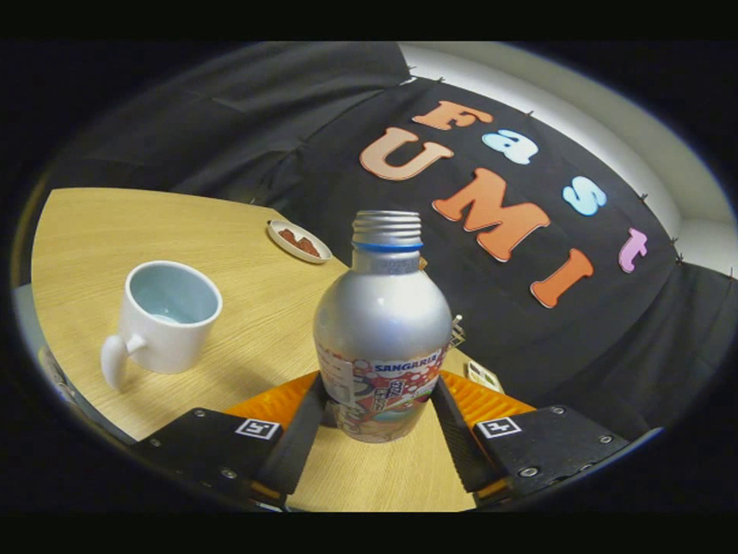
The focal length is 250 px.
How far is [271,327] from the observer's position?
1.087 ft

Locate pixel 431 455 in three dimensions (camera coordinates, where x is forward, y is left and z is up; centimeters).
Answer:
(26.4, -9.3, -30.7)

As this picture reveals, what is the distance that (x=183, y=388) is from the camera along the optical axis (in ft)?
0.48

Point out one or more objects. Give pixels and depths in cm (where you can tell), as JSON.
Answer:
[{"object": "cup", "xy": [169, 323]}, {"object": "uncapped bottle", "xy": [382, 338], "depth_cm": 9.5}]

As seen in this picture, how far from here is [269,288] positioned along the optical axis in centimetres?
42.0

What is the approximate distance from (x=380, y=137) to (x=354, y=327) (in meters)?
1.02

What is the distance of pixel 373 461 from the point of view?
0.21 meters

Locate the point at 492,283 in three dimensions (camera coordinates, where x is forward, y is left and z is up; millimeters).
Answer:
(778, -424, -24)

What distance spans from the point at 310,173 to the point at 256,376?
93.4 centimetres

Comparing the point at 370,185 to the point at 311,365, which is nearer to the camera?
the point at 311,365

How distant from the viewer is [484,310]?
79.3 centimetres

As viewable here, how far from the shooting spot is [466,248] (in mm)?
796

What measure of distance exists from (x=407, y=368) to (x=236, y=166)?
3.311ft

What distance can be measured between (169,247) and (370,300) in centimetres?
35.7

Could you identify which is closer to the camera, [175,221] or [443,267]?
[175,221]

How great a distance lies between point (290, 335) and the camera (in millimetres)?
348

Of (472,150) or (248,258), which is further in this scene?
(472,150)

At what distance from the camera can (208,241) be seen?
1.254 feet
